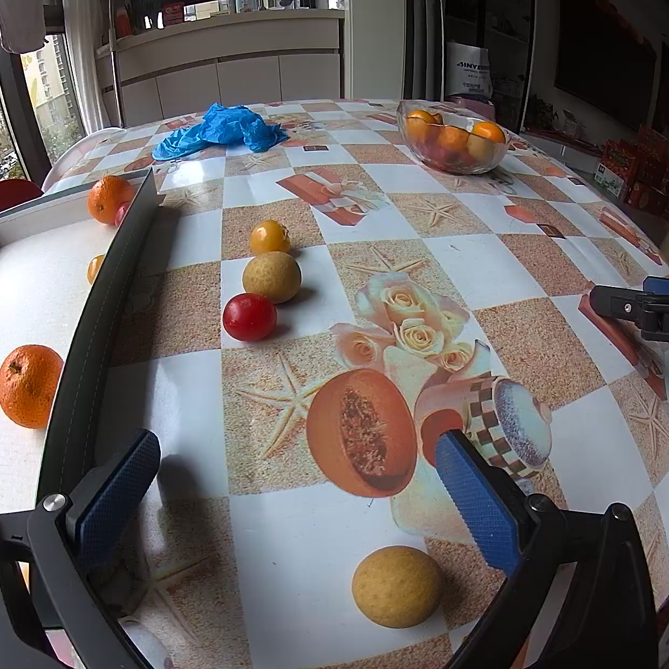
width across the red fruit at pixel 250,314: 2.3 centimeters.
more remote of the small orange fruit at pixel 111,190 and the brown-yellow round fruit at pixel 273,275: The small orange fruit.
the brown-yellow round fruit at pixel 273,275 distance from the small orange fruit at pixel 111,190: 15.9 centimeters.
